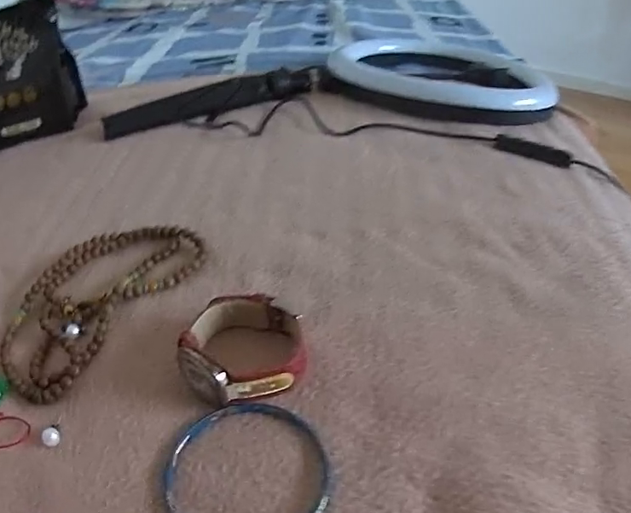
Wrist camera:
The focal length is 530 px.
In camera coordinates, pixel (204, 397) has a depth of 23 cm.
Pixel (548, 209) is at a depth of 35 cm.
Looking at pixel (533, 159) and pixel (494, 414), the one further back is pixel (533, 159).
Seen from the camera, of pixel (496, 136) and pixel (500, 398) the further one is pixel (496, 136).
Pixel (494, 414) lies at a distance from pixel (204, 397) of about 13 cm.
